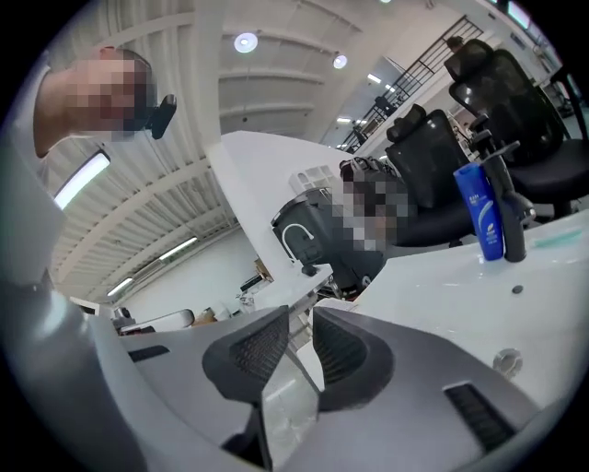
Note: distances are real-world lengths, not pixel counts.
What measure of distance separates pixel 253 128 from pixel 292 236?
5785 mm

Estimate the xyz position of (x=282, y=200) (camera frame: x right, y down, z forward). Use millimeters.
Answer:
(-277, -720, 2601)

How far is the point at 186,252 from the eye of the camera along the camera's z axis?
3800 mm

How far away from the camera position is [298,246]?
1340 millimetres

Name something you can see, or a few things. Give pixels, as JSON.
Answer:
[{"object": "bottle", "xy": [479, 213]}]

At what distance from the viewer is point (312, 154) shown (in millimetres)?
3201

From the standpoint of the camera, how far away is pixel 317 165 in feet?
10.316

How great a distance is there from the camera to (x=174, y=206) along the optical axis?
86.23 inches

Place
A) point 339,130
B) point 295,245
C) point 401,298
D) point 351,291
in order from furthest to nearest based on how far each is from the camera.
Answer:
point 339,130, point 295,245, point 351,291, point 401,298

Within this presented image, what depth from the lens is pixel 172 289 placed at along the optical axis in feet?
11.642

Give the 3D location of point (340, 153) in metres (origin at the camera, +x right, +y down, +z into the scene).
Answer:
(1.304, -2.532, 3.682)

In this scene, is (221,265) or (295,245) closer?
(295,245)

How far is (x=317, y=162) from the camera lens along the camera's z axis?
318.8 cm

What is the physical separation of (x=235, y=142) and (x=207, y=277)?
4086 mm

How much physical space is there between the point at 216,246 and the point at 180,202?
2.334 metres

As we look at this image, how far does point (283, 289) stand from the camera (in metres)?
0.970

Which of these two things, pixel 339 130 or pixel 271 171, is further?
pixel 339 130

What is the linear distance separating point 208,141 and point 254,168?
1.188 m
